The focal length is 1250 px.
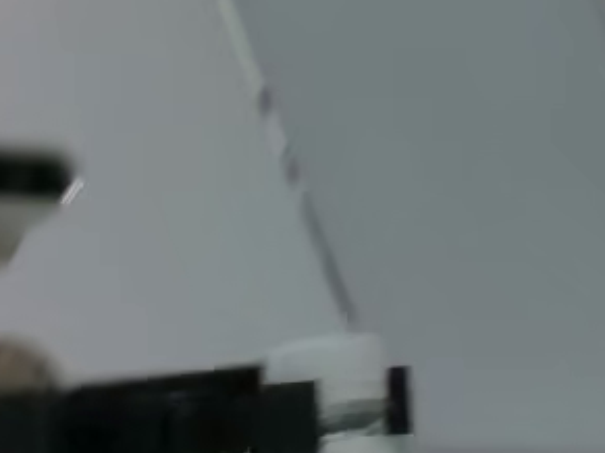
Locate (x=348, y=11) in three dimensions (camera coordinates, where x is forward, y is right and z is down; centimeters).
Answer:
(88.4, 3.2, -15.2)

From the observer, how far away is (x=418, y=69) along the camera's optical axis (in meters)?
0.839

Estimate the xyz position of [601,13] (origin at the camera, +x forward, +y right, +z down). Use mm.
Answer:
(676, 164, -117)

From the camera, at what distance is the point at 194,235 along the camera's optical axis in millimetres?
996

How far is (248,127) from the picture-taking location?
1.022 m

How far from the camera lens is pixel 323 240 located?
1.039 m

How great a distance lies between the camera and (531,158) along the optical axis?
30.47 inches

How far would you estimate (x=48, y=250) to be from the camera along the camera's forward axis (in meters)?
0.943

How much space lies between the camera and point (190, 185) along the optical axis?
996 mm

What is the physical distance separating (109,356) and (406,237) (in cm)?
23.6

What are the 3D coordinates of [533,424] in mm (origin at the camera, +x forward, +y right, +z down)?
(883, 162, 139)

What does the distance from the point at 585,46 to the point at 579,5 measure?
25mm

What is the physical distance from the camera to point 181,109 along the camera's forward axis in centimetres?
99.6

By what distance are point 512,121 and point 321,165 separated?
0.815 feet

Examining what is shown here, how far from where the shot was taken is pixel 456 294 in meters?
0.906

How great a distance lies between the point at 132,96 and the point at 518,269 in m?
0.336

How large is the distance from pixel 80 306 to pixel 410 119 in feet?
0.926

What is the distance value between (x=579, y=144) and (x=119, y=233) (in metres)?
0.386
